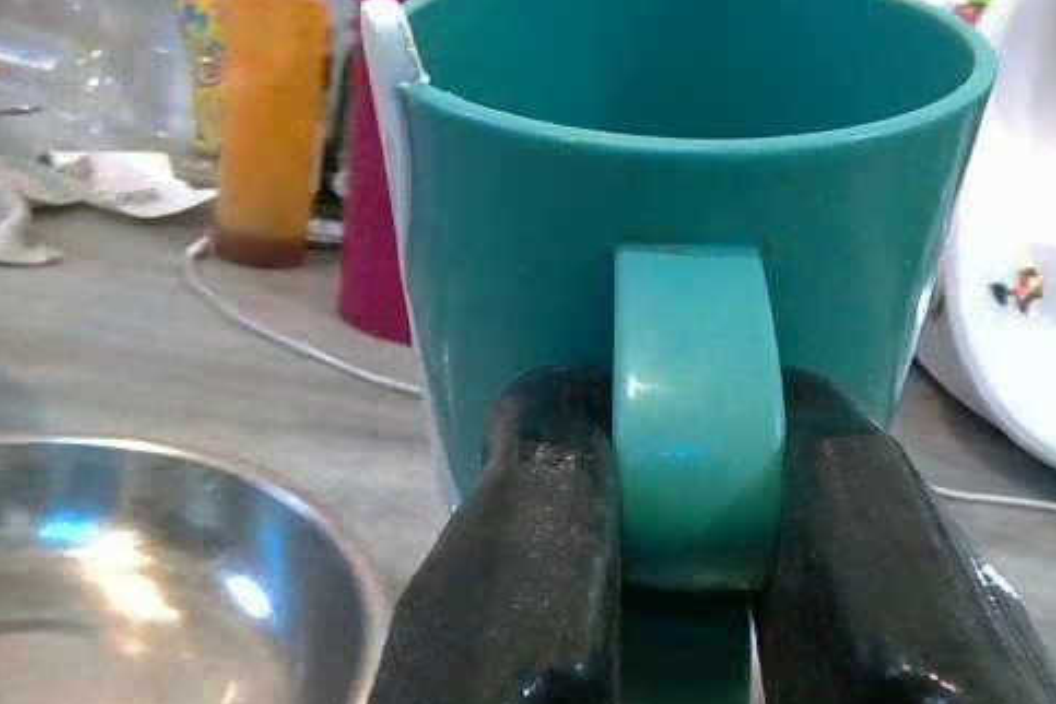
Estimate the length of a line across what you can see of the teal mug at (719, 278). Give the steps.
Actual size ≈ 6.6 cm
Endpoints: (401, 246), (923, 300)
Apparent size = √((923 - 401)² + (300 - 246)²) = 525 px
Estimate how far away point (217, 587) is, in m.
0.224
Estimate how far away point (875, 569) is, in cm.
6.1
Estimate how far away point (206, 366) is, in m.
0.373
